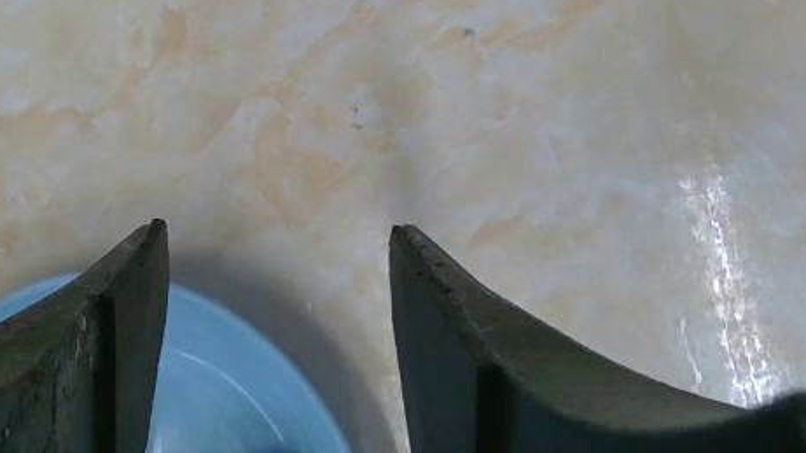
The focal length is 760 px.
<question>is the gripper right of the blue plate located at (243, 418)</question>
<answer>Yes.</answer>
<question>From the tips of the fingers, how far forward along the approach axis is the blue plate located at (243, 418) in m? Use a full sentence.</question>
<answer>Counting only the direction the gripper points, the blue plate located at (243, 418) is ahead of the jaw tips by 0.020 m.</answer>
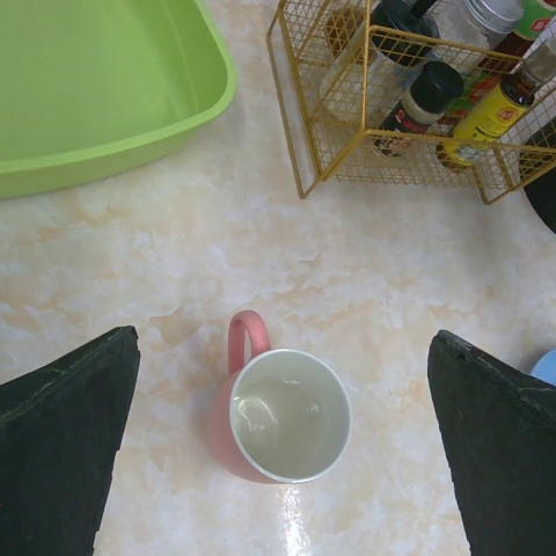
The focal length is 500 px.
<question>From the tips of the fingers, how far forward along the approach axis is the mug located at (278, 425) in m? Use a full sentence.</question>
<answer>Counting only the direction the gripper points, the mug located at (278, 425) is ahead of the jaw tips by 0.079 m.</answer>
